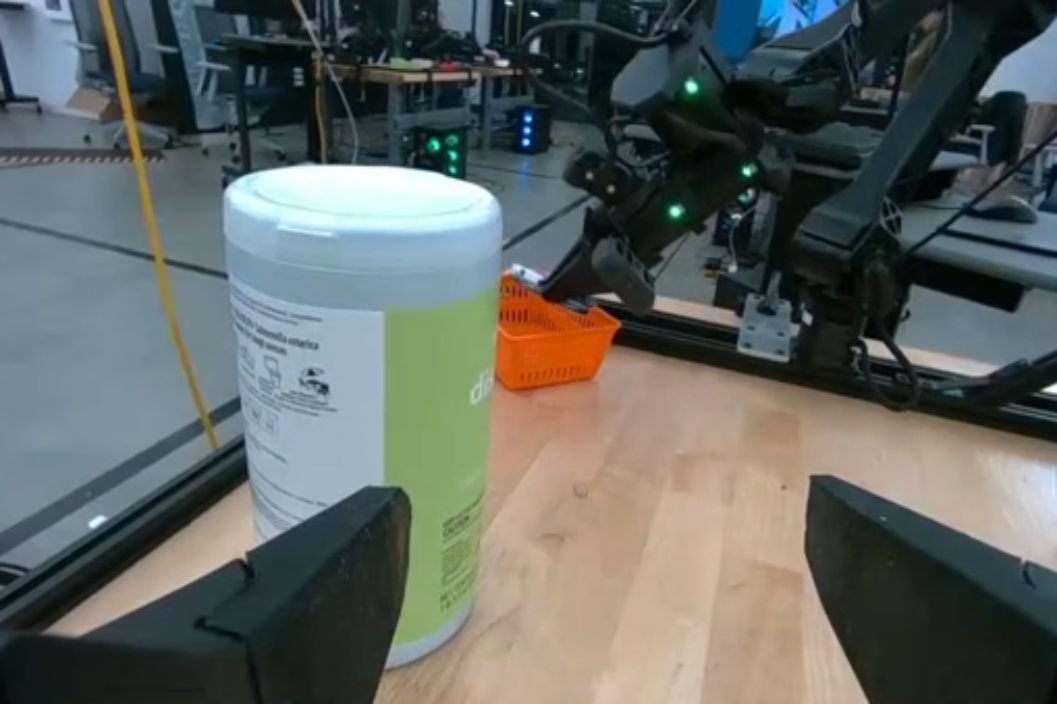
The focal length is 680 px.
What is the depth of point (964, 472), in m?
0.532
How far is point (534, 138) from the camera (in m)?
5.415
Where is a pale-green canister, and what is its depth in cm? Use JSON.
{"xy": [362, 395], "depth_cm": 24.7}
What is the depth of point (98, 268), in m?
2.973
